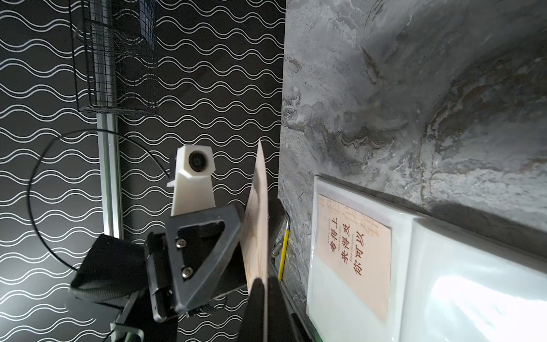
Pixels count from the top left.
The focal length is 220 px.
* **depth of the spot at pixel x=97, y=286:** 20.2cm
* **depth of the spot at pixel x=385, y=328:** 22.7cm
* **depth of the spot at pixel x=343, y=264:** 29.3cm
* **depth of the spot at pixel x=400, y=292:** 19.9cm
